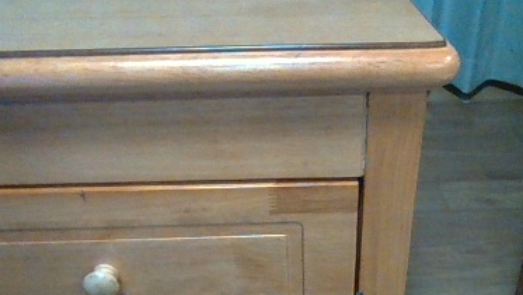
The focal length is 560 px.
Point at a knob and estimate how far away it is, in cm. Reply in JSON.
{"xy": [103, 284], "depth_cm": 39.0}
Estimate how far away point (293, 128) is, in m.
0.350
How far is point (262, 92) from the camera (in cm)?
32.8
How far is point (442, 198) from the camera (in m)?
1.112
